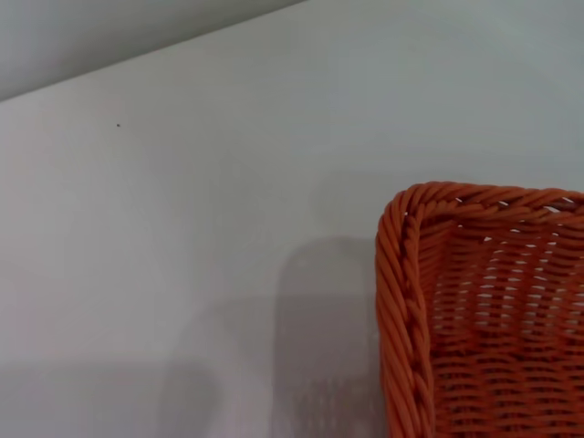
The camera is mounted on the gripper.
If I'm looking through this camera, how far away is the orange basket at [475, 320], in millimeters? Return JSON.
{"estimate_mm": 288}

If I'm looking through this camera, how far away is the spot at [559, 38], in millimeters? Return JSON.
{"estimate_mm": 414}

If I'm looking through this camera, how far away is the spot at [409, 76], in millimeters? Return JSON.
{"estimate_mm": 375}

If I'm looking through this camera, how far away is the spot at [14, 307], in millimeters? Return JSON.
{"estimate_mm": 283}

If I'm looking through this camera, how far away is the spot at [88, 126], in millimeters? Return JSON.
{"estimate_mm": 345}

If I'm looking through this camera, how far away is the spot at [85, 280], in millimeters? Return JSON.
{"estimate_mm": 287}

